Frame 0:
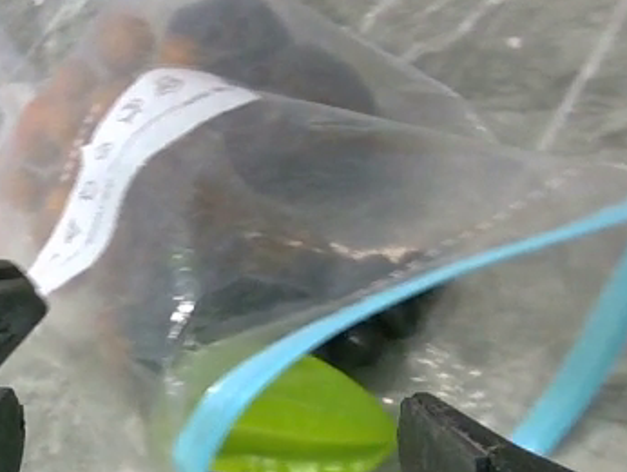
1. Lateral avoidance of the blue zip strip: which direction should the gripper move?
Left.
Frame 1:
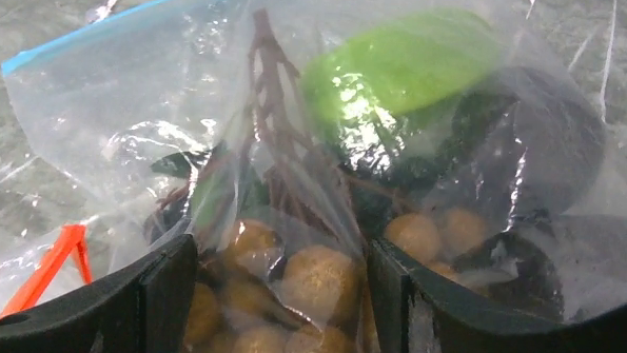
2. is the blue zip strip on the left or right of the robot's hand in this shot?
Left.
